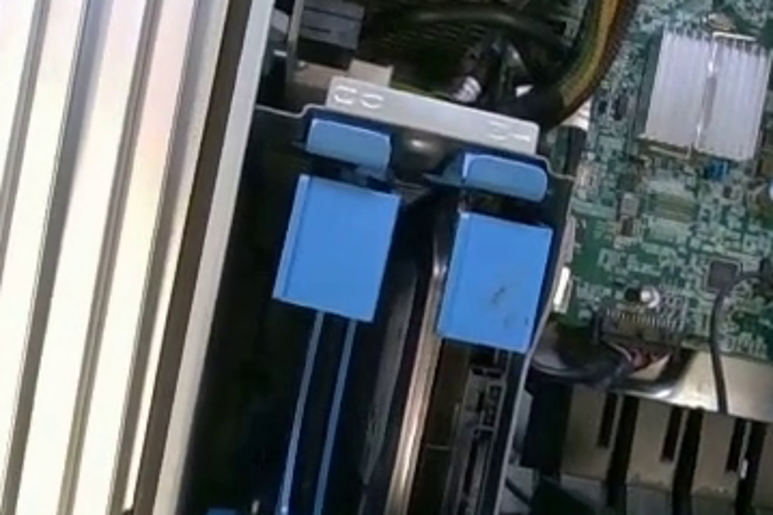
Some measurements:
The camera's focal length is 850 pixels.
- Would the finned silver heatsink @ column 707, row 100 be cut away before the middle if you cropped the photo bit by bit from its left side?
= no
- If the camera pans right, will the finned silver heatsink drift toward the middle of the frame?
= yes
